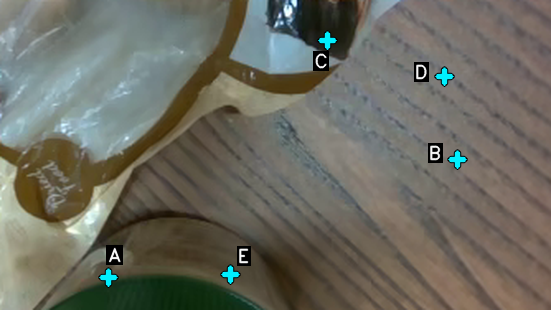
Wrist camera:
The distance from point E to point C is 0.066 m.
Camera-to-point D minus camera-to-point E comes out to 0.054 m.
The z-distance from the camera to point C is 0.142 m.
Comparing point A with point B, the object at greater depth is point B.
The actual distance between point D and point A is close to 0.117 m.
